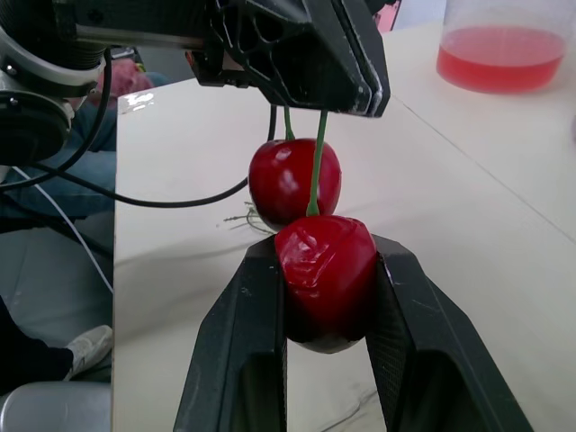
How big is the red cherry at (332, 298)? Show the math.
Physical size ~ 2.9 cm
Edges: (321, 216), (339, 350)
Size in pixels = sqrt((339 - 321)**2 + (350 - 216)**2) = 135 px
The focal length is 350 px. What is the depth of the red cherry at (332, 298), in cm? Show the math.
Distance from the camera = focal length * physical size / size in pixels = 350 * 2.9 / 135 = 7.5 cm
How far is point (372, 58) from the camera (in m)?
0.067
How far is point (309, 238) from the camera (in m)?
0.073
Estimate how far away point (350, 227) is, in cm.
7.6
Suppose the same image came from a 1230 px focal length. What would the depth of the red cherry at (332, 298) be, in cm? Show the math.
Distance from the camera = focal length * physical size / size in pixels = 1230 * 2.9 / 135 = 26.4 cm
